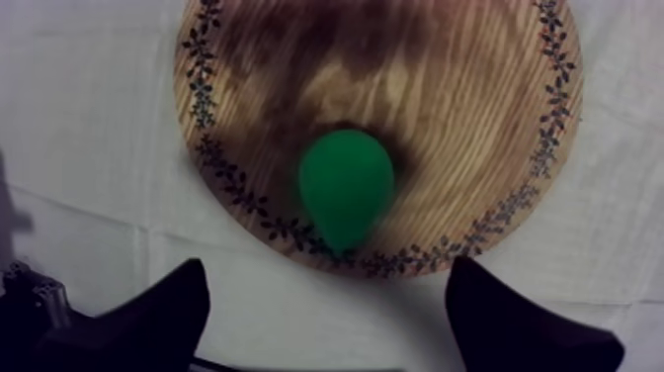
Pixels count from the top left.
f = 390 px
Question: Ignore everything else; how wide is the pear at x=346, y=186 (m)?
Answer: Around 0.06 meters, I'd say.

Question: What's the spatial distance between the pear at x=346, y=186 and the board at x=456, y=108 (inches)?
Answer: About 4 inches apart.

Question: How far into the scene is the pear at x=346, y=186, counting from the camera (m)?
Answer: It's 0.23 meters away.

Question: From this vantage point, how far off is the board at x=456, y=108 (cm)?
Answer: 26 centimeters from the camera.

